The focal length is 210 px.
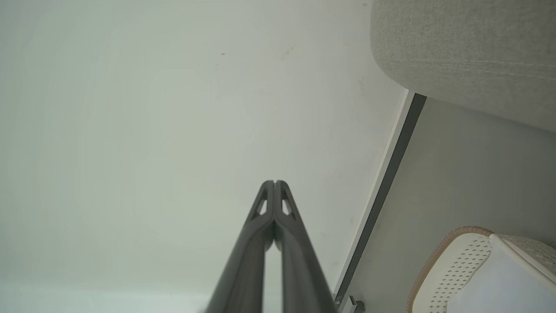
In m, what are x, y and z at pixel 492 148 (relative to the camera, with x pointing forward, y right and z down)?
(0.437, 0.464, -0.054)

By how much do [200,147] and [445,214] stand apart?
2.345 feet

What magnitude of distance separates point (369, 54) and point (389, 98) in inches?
5.62

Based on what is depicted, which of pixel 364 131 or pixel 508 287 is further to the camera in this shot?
pixel 364 131

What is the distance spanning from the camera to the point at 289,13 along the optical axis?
504 millimetres

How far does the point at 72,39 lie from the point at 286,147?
61.1cm

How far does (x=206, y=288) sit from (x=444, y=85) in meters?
1.112

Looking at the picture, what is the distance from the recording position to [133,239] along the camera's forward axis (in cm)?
80.5

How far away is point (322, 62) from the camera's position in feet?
1.847

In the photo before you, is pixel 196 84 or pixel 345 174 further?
pixel 345 174

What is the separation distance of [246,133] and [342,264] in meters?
0.745

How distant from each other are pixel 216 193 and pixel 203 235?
20.9 cm

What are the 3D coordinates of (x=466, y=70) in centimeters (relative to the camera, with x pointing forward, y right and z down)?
(18.5, 17.3, -9.4)

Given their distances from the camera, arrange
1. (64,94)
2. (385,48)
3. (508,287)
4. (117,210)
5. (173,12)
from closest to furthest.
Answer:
(385,48) < (508,287) < (173,12) < (64,94) < (117,210)

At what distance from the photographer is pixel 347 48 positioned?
550 millimetres

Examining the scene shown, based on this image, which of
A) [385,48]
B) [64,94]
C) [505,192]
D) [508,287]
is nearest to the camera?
[385,48]

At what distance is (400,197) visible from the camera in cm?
72.0

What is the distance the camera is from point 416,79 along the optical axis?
271mm

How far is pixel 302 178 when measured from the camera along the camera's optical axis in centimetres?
73.2

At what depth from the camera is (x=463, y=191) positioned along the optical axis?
0.501 m

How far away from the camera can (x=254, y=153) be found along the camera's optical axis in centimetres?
67.4

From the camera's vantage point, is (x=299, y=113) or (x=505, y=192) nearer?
(x=505, y=192)

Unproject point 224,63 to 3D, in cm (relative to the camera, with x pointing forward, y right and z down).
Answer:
(54.6, -13.7, -28.4)
